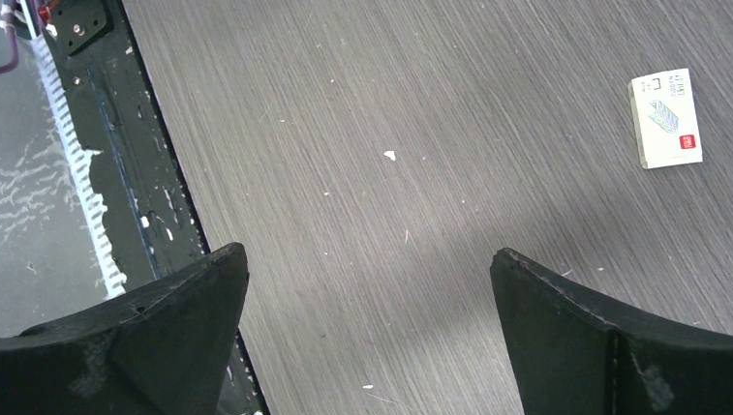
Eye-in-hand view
In this photo, does the surface at (117, 283) lie less than 60 cm from the point the shot was taken from? (yes/no)
Answer:
Yes.
Find the distance between the surface at (29, 14) and the camera. Answer in cm. Digits only.
Answer:
48.7
Report the depth value at the surface at (684, 328). Answer in cm. Digits only.
Answer:
7.6
For this image, determine the depth of the surface at (265, 404). Answer in cm. Digits only.
Answer:
36.8
What is the distance between the camera and the surface at (153, 96)? Answer in cm. Digits only.
Answer:
42.5
Along the viewing direction, how far away is the surface at (443, 81)? Answer in cm. Digits only.
Answer:
31.9
